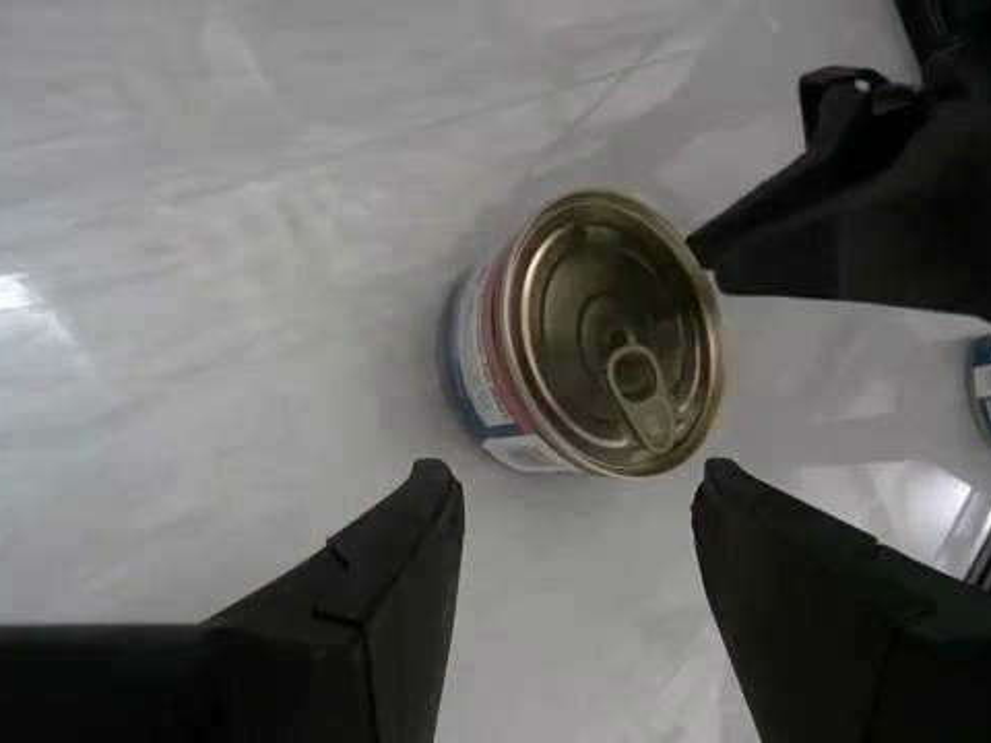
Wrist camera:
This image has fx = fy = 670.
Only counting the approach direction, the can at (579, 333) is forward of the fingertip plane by 3 inches.
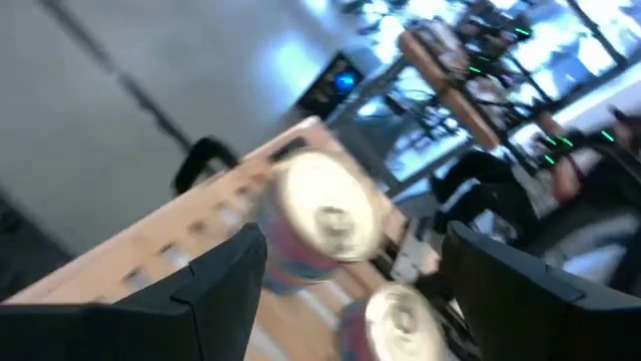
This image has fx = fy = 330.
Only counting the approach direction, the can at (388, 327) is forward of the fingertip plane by 4 inches.
